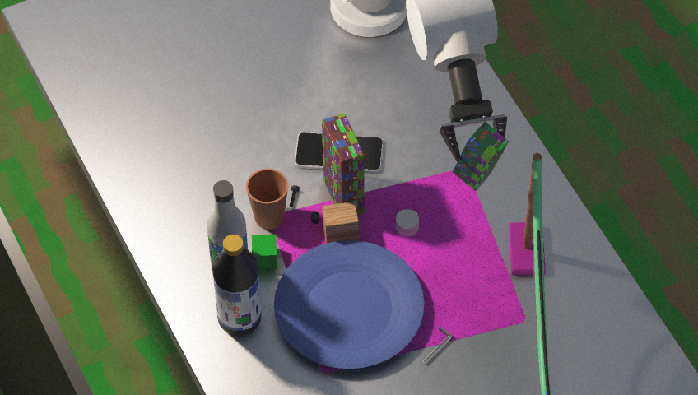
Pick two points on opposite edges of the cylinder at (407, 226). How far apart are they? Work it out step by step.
True span ≈ 4.4 cm
Endpoints: (407, 209), (407, 236)
Span in the image = 236 - 209 = 27 px
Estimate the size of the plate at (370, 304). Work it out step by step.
True span ≈ 23.3 cm
Endpoints: (274, 304), (423, 304)
Span in the image = 423 - 274 = 149 px
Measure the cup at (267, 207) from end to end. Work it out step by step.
True span ≈ 9.9 cm
Endpoints: (267, 169), (267, 229)
Span in the image = 229 - 169 = 60 px
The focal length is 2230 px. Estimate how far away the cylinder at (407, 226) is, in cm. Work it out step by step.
Depth = focal length × true span / span in the image = 2230 × 4.4 / 27 = 363.4 cm
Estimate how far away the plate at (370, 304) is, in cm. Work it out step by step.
Depth = focal length × true span / span in the image = 2230 × 23.3 / 149 = 348.7 cm
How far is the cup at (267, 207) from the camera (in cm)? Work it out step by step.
Depth = focal length × true span / span in the image = 2230 × 9.9 / 60 = 367.9 cm
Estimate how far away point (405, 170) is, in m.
3.647
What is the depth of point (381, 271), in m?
3.527
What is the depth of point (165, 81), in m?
3.752
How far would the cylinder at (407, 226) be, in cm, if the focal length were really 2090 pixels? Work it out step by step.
Depth = focal length × true span / span in the image = 2090 × 4.4 / 27 = 340.6 cm
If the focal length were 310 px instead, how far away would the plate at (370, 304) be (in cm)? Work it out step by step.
Depth = focal length × true span / span in the image = 310 × 23.3 / 149 = 48.5 cm
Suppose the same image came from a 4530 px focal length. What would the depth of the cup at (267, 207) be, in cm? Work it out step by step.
Depth = focal length × true span / span in the image = 4530 × 9.9 / 60 = 747.5 cm
